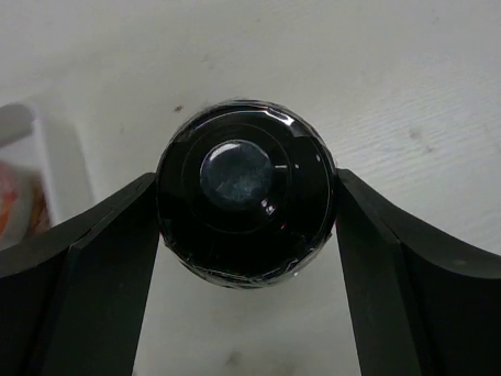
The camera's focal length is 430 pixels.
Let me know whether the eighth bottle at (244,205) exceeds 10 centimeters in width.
No

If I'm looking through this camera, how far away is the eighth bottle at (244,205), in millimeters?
121

